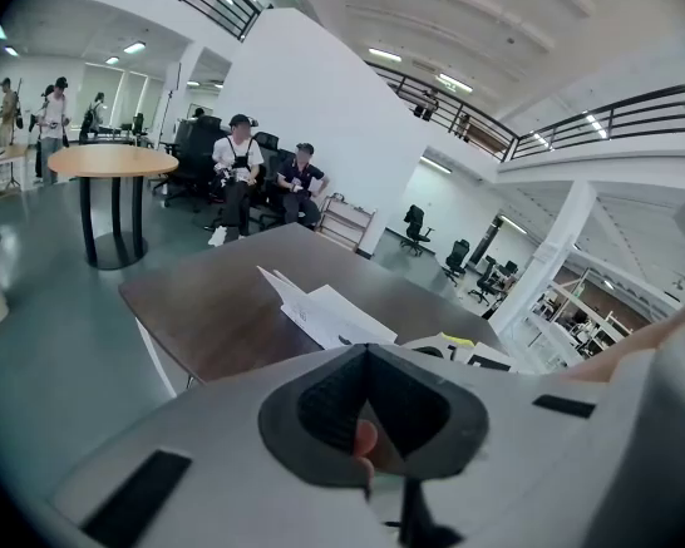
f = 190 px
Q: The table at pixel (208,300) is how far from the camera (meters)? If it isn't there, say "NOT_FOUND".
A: 0.38 m
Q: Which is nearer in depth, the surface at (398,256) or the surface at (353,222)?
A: the surface at (353,222)
